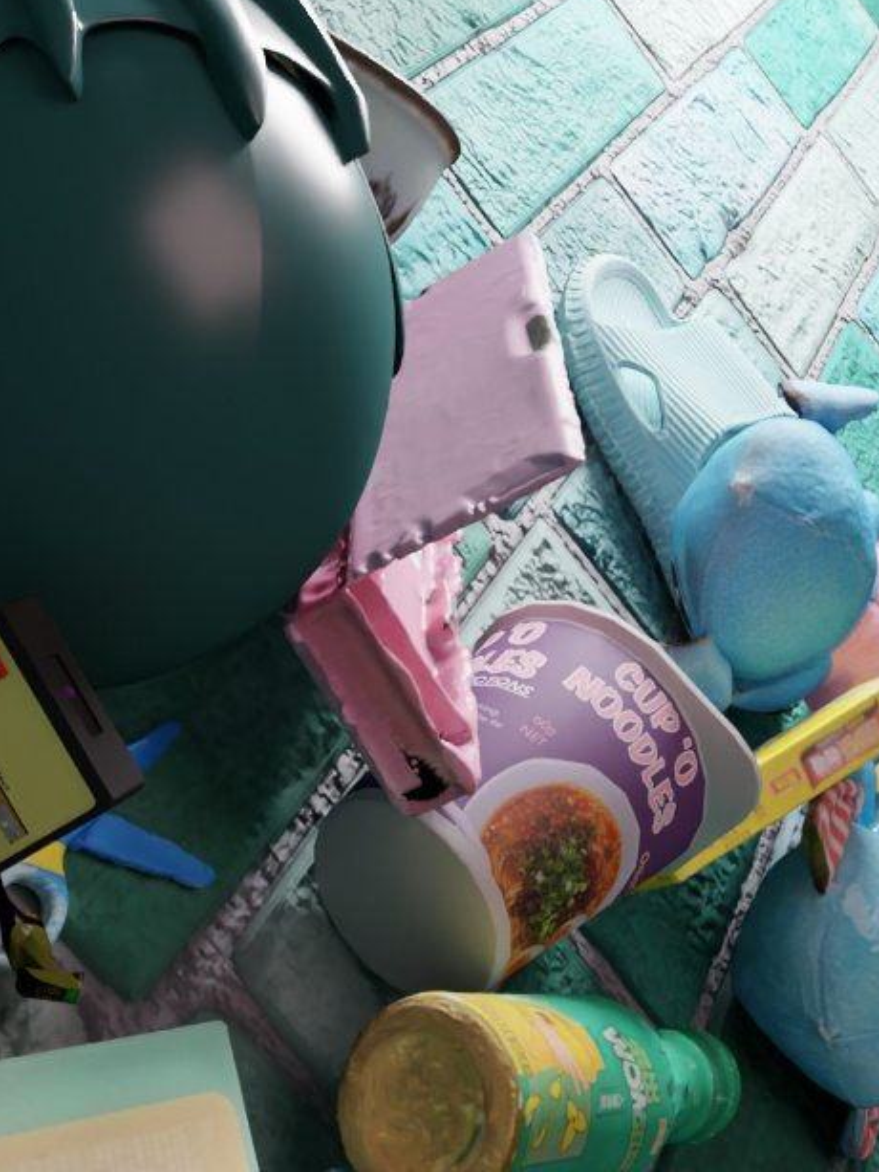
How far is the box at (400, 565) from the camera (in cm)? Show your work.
Edges: (536, 238), (367, 757)
Physical span ~ 20.0 cm
Span in pixels = sqrt((536 - 367)**2 + (757 - 238)**2) = 546 px
Focal length ~ 1750 px
Depth = focal length * physical span / span in pixels = 1750 * 20.0 / 546 = 64.1 cm
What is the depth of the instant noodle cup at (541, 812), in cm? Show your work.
Edges: (335, 928), (685, 671)
Physical span ~ 16.0 cm
Span in pixels = sqrt((685 - 335)**2 + (928 - 671)**2) = 434 px
Depth = focal length * physical span / span in pixels = 1750 * 16.0 / 434 = 64.5 cm
